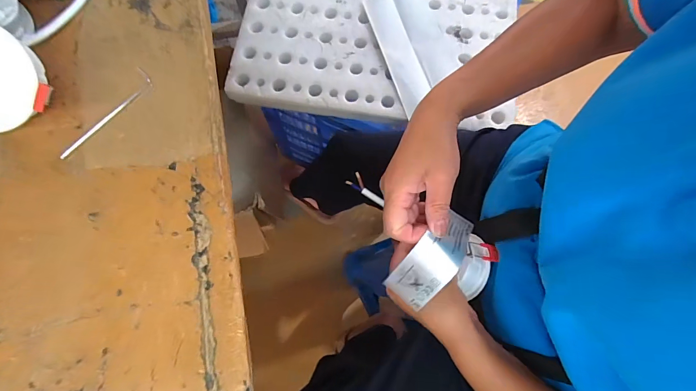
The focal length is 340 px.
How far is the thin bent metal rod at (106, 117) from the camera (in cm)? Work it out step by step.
Edge pixels: (144, 70), (63, 159)
Real size ~ 9.1 cm
Apparent size = sqrt((144 - 63)**2 + (159 - 70)**2) = 120 px
Distance = focal length * real size / apparent size = 340 * 9.1 / 120 = 25.8 cm
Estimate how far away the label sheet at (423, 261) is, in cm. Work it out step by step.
Edge pixels: (469, 221), (401, 299)
Real size ~ 9.3 cm
Apparent size = sqrt((469 - 401)**2 + (299 - 221)**2) = 103 px
Distance = focal length * real size / apparent size = 340 * 9.3 / 103 = 30.7 cm
